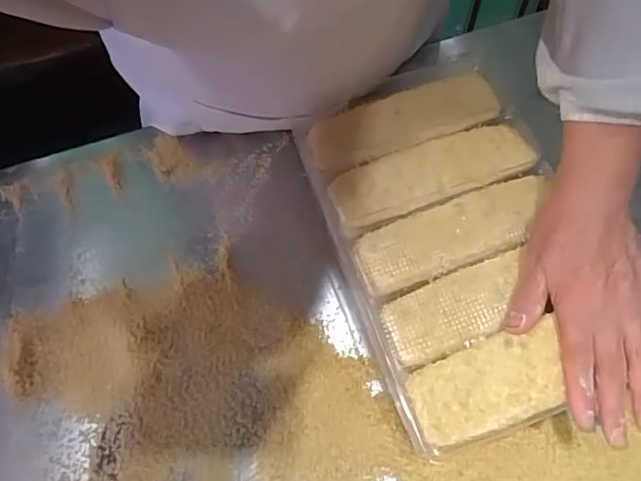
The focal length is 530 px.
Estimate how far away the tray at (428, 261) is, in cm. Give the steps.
Endpoints: (395, 92), (508, 430)
Real size ≈ 30.5 cm
Size in pixels = √((508 - 395)² + (430 - 92)²) = 356 px
Distance from the camera = focal length · real size / size in pixels = 530 · 30.5 / 356 = 45.4 cm
